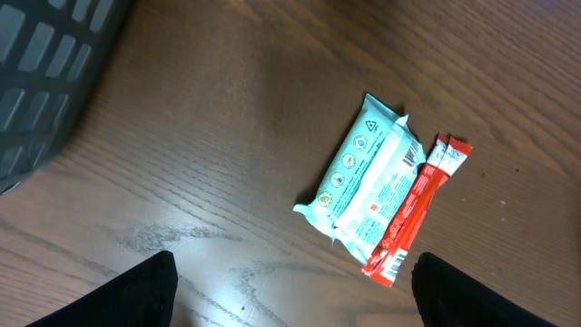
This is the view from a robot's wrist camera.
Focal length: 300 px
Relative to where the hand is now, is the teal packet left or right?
Right.
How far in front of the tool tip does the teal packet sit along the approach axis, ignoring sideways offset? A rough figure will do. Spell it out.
One hundred fifty-three millimetres.
